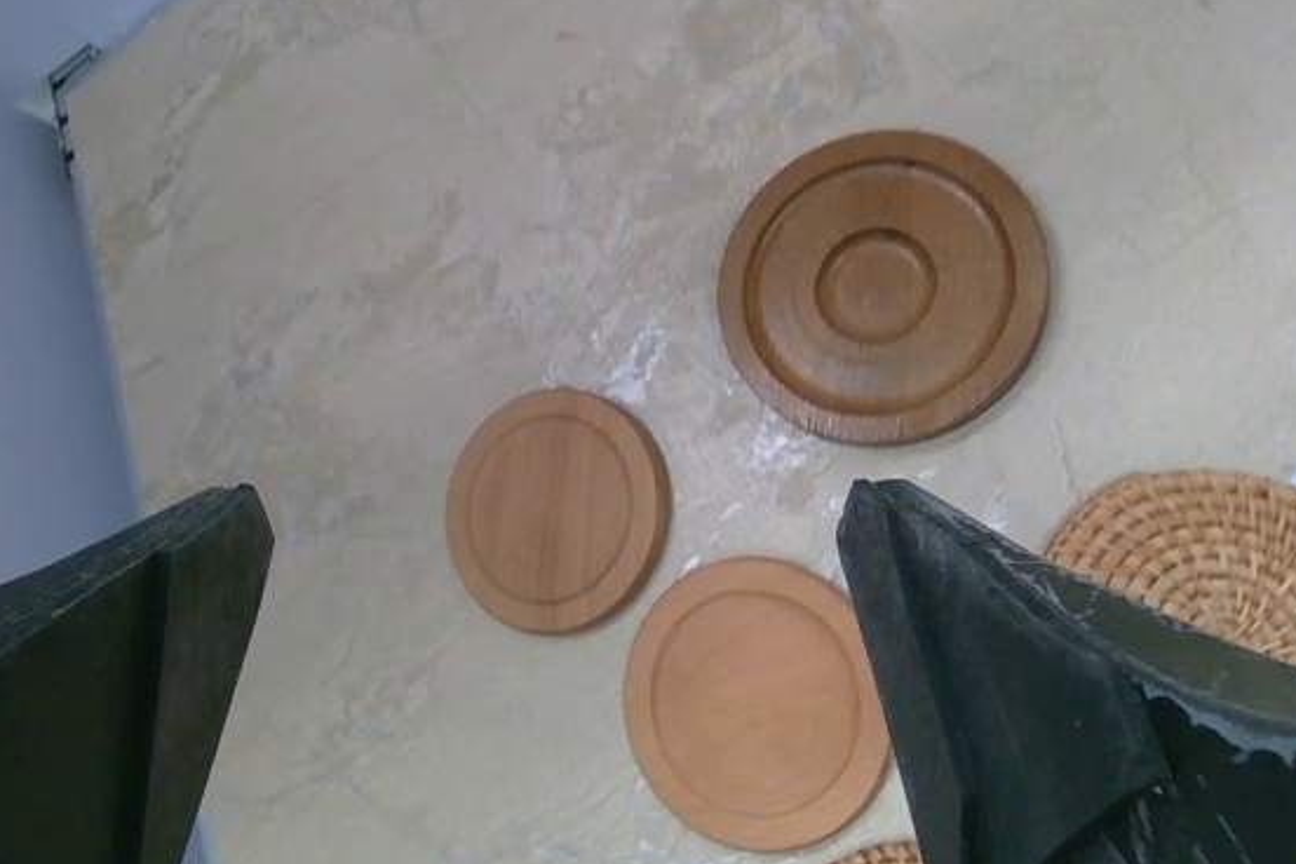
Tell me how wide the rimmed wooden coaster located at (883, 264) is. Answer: 108 millimetres.
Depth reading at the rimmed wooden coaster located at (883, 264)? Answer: 343 millimetres.
